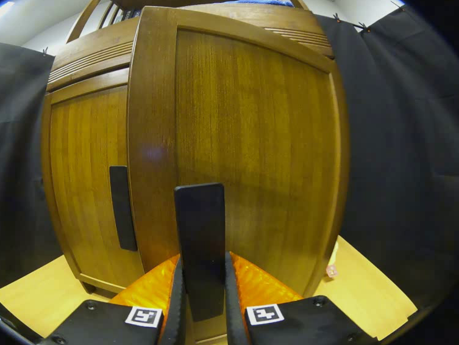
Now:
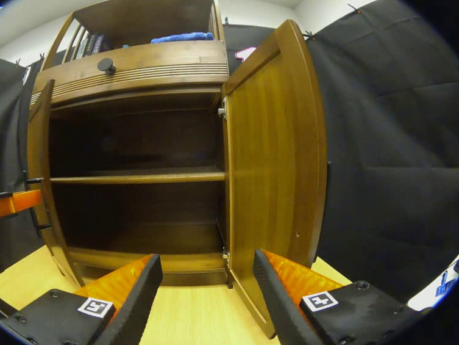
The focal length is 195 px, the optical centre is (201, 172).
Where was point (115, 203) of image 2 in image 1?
hidden
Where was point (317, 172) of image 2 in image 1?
moved
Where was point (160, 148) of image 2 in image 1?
hidden
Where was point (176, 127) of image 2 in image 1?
hidden
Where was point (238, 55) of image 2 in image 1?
hidden
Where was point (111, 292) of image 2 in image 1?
on the gripper
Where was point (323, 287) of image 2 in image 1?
on the gripper
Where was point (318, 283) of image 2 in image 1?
on the gripper
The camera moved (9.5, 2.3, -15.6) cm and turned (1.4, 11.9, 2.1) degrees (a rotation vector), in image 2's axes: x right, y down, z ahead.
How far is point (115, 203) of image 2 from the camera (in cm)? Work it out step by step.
Same point in image 1: hidden, so can't triangulate
Depth ≈ 79.1 cm
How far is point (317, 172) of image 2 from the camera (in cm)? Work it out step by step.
Same point in image 1: it moved, so can't triangulate
Depth ≈ 14.1 cm
